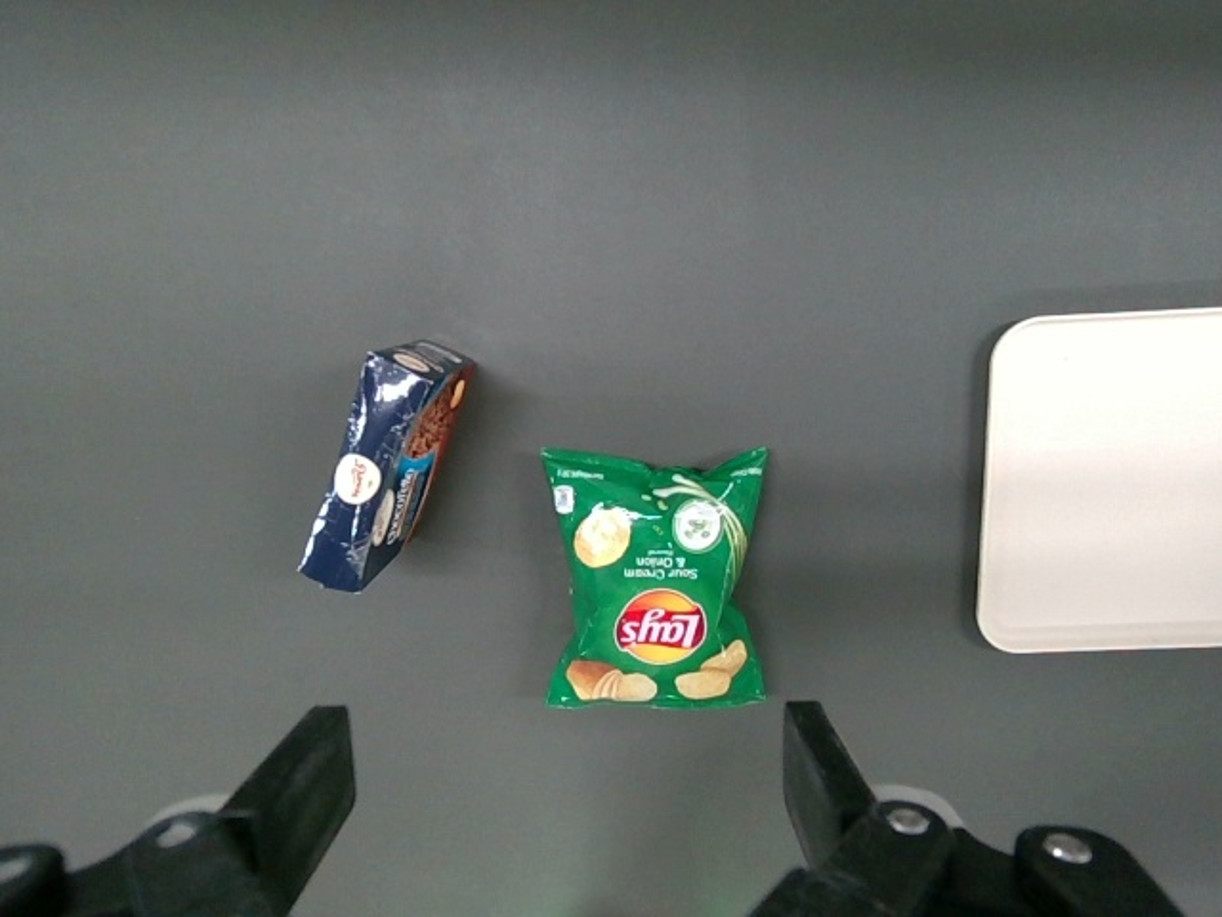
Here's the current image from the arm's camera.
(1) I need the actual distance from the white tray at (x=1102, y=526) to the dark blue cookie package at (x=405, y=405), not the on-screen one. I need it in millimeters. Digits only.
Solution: 521
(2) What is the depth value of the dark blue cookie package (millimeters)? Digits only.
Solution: 448
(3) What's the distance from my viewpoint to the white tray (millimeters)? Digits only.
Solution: 565
